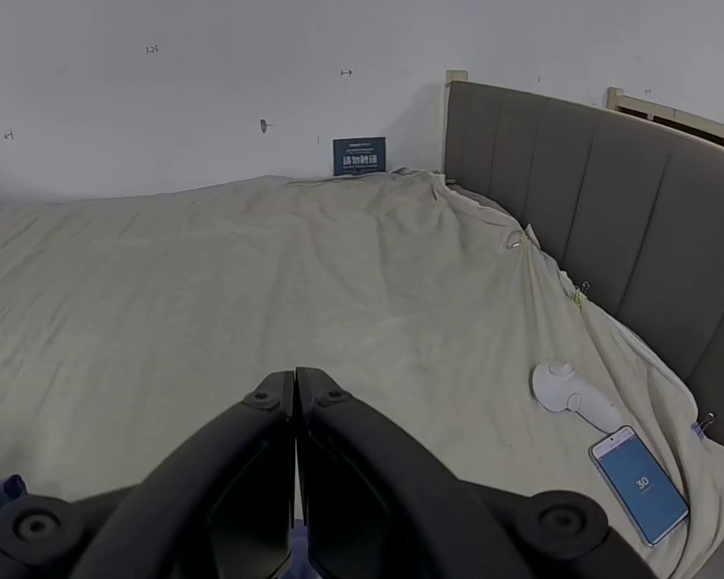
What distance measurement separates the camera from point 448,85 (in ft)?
3.421

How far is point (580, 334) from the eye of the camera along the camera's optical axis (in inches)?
20.04

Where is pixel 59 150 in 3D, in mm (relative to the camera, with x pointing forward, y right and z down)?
(925, -1050, -440)

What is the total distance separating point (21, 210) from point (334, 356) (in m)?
1.221

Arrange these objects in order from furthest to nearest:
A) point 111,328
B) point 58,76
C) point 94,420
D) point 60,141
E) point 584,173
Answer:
point 60,141
point 58,76
point 584,173
point 111,328
point 94,420

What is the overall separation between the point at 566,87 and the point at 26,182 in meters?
2.147

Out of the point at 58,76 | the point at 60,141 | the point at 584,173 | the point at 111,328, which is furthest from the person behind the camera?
the point at 60,141

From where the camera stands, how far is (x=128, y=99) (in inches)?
35.56

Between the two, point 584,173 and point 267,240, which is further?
point 267,240

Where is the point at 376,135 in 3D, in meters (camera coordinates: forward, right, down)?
(1.159, 0.059, -0.506)

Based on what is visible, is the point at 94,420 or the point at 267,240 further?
the point at 267,240

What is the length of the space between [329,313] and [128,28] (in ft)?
3.513

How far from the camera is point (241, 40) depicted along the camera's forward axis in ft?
2.932

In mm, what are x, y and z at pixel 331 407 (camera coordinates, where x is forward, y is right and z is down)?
(88, -7, 29)

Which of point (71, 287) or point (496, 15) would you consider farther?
point (496, 15)

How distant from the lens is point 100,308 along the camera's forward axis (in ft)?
1.766

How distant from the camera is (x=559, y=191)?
620 mm

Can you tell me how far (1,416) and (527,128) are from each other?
1041 millimetres

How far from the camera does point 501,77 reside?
1129 millimetres

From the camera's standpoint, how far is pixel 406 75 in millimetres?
1065

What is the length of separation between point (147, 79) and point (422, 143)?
37.60 inches

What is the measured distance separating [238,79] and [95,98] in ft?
1.642

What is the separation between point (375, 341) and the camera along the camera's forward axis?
0.526 meters
